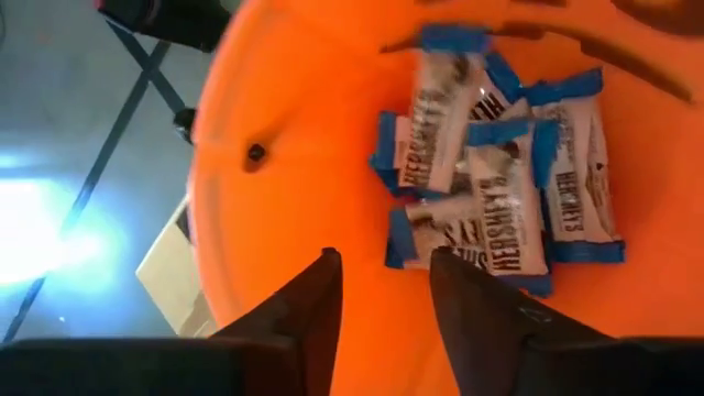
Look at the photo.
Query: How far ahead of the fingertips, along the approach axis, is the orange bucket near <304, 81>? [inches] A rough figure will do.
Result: ~2 in
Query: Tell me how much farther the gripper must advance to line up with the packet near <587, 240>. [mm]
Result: ~66 mm
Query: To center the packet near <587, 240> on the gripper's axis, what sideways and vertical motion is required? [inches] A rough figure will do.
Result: right by 4 in and down by 1 in
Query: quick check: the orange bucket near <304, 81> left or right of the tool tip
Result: left
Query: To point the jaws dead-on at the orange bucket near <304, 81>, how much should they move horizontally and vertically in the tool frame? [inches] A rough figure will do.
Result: left by 1 in and up by 2 in
